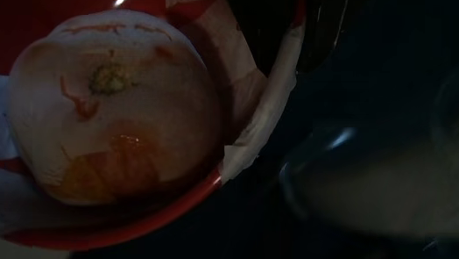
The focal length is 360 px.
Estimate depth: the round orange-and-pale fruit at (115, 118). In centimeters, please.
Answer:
10.8 centimeters.
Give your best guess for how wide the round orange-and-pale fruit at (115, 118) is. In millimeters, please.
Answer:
69 millimeters
